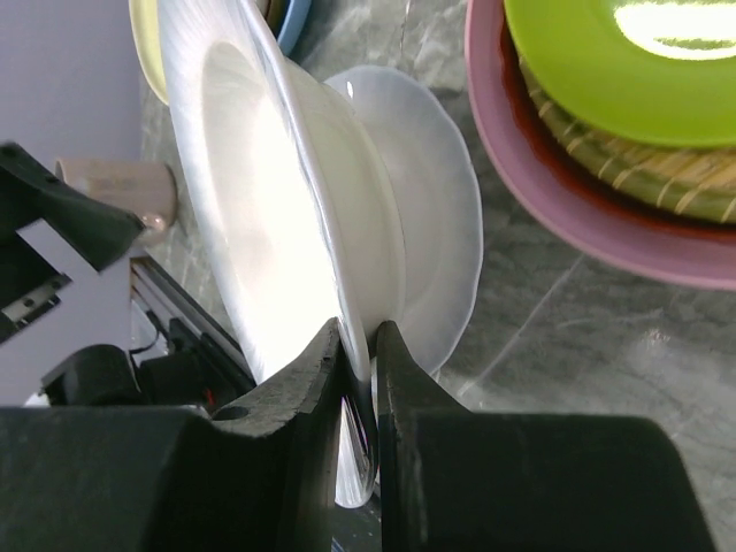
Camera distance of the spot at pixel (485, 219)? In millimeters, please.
236
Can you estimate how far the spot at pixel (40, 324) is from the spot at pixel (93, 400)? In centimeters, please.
34.8
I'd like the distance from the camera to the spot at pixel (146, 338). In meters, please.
0.701
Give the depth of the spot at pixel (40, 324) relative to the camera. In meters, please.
0.671
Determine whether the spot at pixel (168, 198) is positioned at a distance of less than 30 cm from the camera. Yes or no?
no
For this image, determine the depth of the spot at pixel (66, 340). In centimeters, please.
70.1
